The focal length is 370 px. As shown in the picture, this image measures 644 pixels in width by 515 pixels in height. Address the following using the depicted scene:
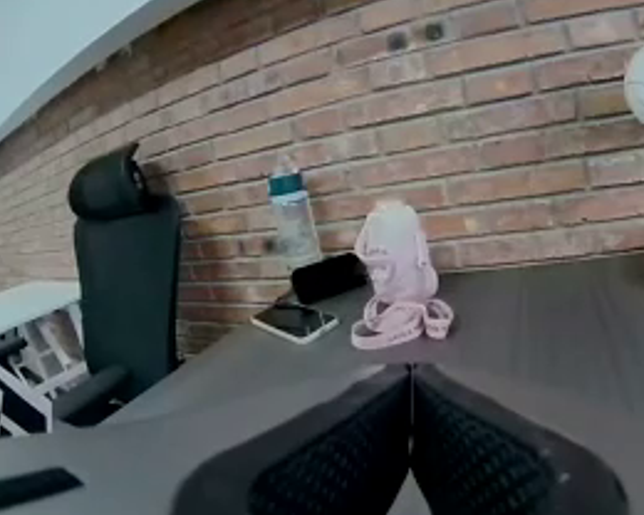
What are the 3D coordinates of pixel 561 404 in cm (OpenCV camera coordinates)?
(20.6, 14.4, 29.1)

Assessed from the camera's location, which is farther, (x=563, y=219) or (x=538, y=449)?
(x=563, y=219)

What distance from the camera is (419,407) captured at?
108 millimetres

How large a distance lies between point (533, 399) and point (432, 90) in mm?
507

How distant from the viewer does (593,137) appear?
46.8 centimetres

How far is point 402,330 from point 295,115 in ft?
1.578

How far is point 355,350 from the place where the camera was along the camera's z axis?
51.2 cm

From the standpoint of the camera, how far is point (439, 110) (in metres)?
0.584

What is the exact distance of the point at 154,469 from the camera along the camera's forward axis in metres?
0.374

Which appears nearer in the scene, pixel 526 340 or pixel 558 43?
pixel 526 340

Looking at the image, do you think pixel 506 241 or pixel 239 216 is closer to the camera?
pixel 506 241

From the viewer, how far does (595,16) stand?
0.397 meters

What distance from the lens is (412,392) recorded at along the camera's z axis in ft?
0.361

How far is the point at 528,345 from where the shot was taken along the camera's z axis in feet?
1.284

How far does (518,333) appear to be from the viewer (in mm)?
420

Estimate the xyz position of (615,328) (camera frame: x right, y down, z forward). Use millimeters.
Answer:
(329, 98, 350)

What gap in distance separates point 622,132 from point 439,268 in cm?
40.9

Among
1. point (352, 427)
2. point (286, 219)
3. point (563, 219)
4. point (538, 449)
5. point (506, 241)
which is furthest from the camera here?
point (286, 219)

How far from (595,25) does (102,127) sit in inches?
51.58

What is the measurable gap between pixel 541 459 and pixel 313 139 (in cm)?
72.2

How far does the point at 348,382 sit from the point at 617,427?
0.288 m

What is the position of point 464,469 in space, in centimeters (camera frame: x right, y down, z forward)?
(3.3, 5.6, 8.8)

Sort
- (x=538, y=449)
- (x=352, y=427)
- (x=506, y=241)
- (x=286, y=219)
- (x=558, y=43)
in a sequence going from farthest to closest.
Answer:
1. (x=286, y=219)
2. (x=506, y=241)
3. (x=558, y=43)
4. (x=352, y=427)
5. (x=538, y=449)
